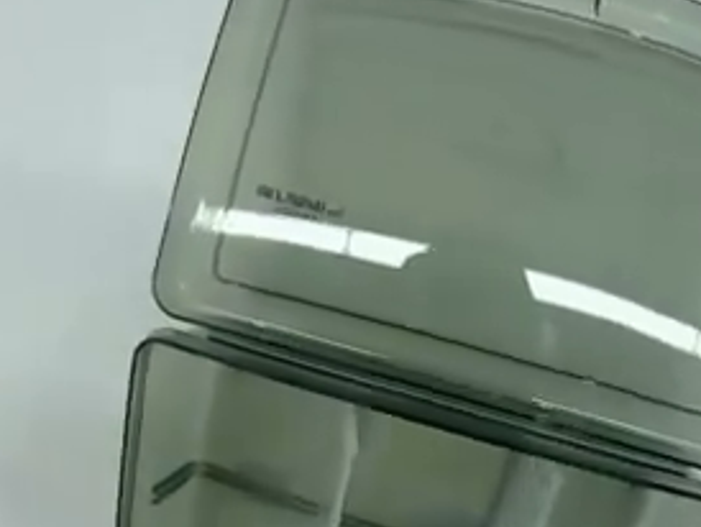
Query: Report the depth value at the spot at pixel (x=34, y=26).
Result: The spot at pixel (x=34, y=26) sits about 19.5 cm away.
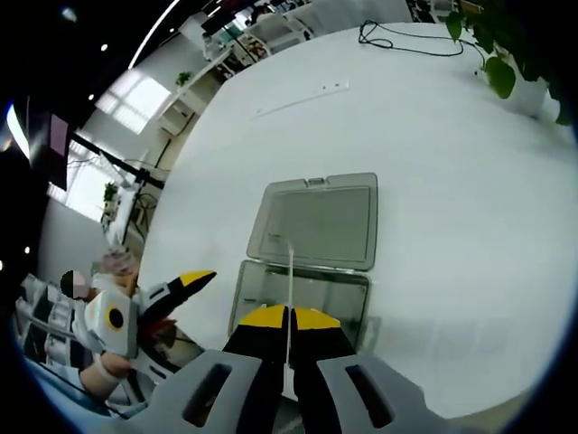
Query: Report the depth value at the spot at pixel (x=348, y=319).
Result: The spot at pixel (x=348, y=319) sits about 19.2 cm away.
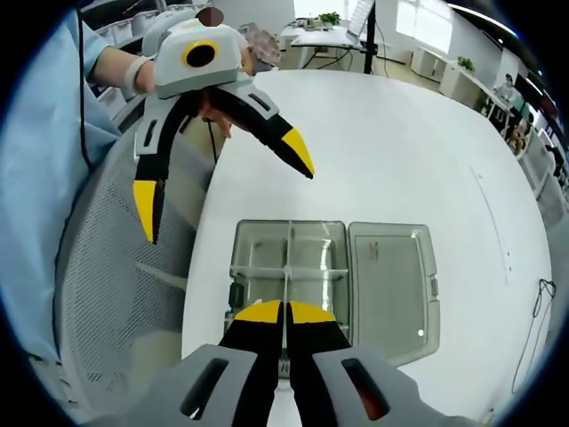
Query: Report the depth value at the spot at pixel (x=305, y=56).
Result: The spot at pixel (x=305, y=56) sits about 144.0 cm away.
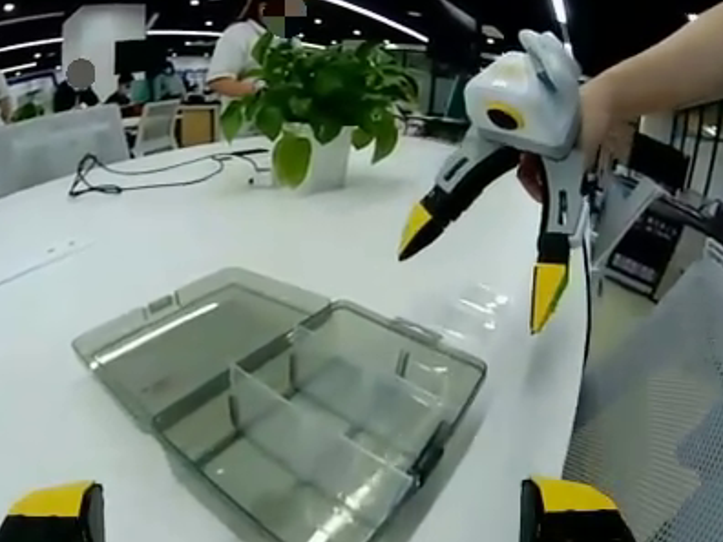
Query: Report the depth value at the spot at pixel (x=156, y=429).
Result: The spot at pixel (x=156, y=429) sits about 15.0 cm away.
